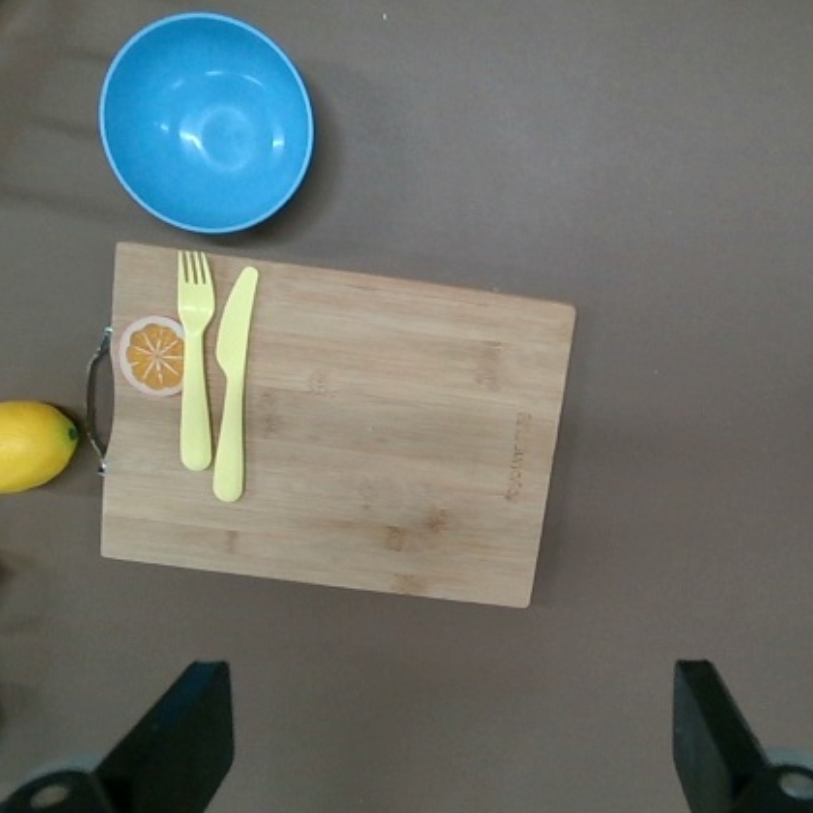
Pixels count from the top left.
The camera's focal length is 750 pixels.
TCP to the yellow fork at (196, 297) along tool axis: 37.3 centimeters
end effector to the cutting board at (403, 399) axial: 38.9 centimeters
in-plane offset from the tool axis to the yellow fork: Left: 20.6 centimeters / up: 9.8 centimeters
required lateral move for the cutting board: Left
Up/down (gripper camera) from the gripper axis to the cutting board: Up
